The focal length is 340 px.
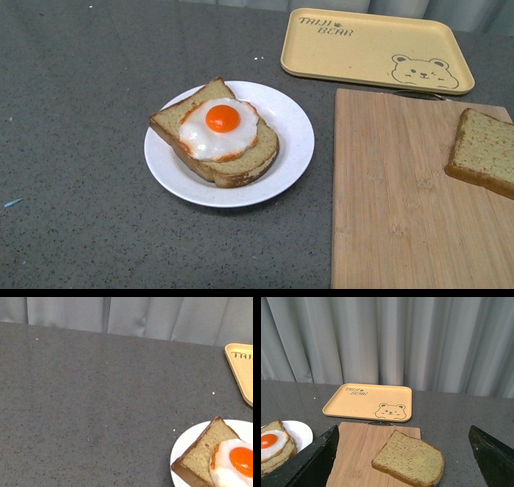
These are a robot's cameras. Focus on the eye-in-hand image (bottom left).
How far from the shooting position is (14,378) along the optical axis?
57.3cm

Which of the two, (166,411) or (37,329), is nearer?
(166,411)

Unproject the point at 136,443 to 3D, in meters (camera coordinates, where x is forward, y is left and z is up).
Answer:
(0.475, -0.013, -0.072)

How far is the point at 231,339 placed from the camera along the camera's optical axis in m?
0.75

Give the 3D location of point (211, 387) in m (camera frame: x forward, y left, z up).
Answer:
(0.623, -0.151, 0.009)

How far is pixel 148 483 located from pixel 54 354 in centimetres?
35.0

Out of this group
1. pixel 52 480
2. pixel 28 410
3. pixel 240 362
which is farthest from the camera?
pixel 240 362

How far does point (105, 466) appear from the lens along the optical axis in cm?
43.3

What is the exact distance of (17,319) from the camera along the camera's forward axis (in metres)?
0.76

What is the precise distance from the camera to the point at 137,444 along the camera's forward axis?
47.4cm

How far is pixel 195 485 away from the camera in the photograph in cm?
39.7

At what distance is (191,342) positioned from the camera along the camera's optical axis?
2.468 ft

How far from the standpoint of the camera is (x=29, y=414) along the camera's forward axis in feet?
1.63

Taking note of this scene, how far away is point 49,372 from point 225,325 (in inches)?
15.30

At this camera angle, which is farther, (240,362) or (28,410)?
(240,362)

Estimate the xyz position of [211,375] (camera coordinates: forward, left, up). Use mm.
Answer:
(658, -160, 32)

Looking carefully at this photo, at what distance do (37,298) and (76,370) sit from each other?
22.3 cm

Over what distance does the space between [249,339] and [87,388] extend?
1.262 ft

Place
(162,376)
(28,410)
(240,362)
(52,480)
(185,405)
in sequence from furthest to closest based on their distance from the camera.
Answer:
(240,362) > (162,376) > (185,405) > (28,410) > (52,480)

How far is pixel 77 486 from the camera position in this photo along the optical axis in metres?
0.40

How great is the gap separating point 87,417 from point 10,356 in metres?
0.23

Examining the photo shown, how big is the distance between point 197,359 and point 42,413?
1.165 ft

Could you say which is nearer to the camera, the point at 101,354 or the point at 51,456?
the point at 51,456
